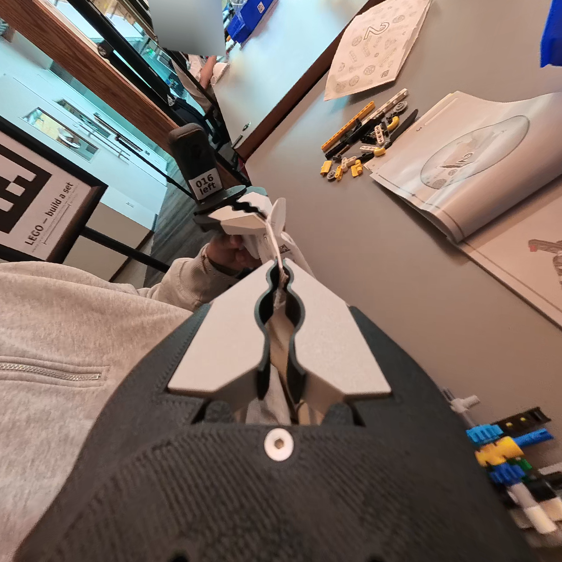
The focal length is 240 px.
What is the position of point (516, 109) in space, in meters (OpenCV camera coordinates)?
(0.219, -0.160, 0.221)

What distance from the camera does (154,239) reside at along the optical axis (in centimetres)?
373.2

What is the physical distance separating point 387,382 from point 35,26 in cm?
202.9

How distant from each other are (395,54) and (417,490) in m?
0.559

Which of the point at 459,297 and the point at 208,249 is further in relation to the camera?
the point at 208,249

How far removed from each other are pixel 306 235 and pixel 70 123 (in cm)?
549.7

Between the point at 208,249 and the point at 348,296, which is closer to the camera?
the point at 348,296

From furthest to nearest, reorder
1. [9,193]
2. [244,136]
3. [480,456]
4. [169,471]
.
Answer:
1. [244,136]
2. [9,193]
3. [480,456]
4. [169,471]

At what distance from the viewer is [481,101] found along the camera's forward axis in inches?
10.50

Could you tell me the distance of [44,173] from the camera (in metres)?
0.489

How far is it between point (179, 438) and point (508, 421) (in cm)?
19.1

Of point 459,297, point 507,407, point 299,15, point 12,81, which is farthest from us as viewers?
point 12,81

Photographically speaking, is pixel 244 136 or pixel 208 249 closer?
pixel 208 249

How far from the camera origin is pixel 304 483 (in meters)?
0.044

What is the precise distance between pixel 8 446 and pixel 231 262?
254 millimetres

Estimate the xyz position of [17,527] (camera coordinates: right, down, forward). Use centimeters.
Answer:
(-15.8, 14.8, 14.2)

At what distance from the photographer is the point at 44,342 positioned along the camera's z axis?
0.235 m

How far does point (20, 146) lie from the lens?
463mm

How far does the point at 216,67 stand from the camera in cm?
141.1

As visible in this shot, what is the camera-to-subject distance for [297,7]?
92.3 cm

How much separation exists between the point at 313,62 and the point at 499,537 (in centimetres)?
78.1

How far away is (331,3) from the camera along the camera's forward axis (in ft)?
2.213

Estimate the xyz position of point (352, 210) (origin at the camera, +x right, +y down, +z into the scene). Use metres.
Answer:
(0.098, -0.096, 0.327)
